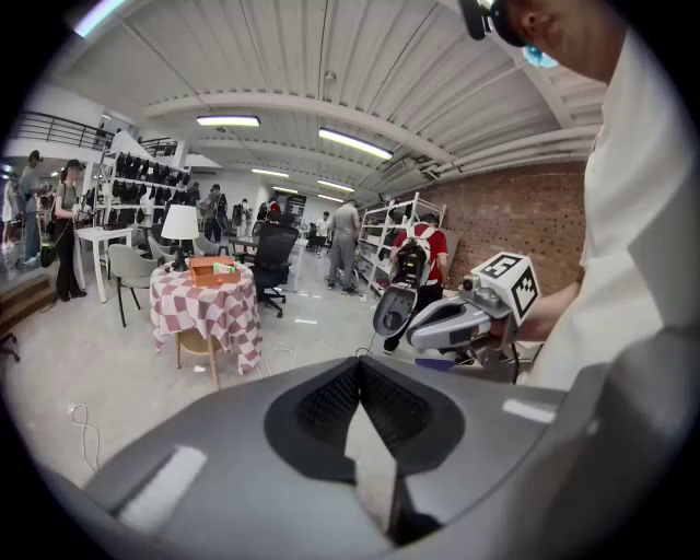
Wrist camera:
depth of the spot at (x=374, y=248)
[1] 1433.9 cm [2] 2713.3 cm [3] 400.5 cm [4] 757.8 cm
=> [3] 400.5 cm
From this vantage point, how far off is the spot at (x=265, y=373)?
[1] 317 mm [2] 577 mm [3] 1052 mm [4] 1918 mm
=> [3] 1052 mm
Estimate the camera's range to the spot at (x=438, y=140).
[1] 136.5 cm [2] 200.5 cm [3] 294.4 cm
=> [2] 200.5 cm
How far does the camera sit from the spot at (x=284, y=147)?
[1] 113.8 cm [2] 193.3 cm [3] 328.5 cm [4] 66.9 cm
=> [3] 328.5 cm
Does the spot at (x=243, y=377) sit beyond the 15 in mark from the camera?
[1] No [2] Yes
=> [2] Yes
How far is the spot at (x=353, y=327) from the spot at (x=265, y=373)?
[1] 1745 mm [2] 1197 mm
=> [2] 1197 mm
